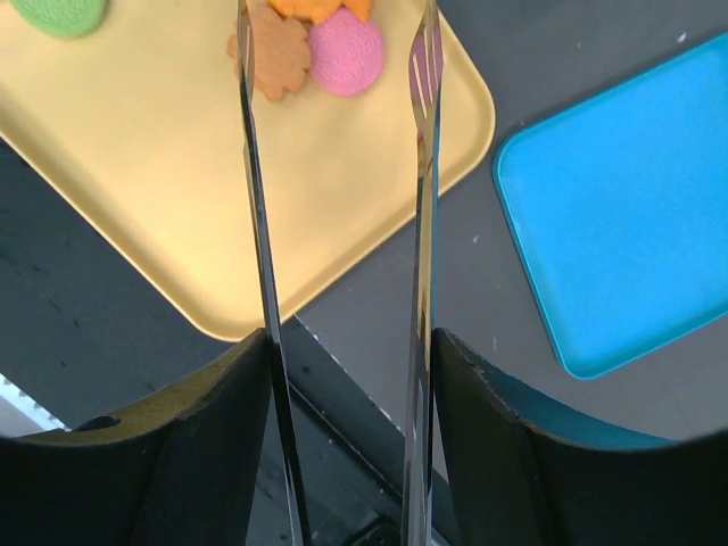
Measured against the orange cookie at (281, 39), does the yellow tray at (125, 113) sit left or right in the frame? left
Does forward motion of 12in put the gripper's fingertips on the near side of the point level with the yellow tray at (125, 113)? Yes or no? no
i want the pink cookie at (347, 46) where the yellow tray at (125, 113) is. how far left/right, up/down and forward/back in camera terms? left: 4.8in, down: 1.4in, back: 0.0in
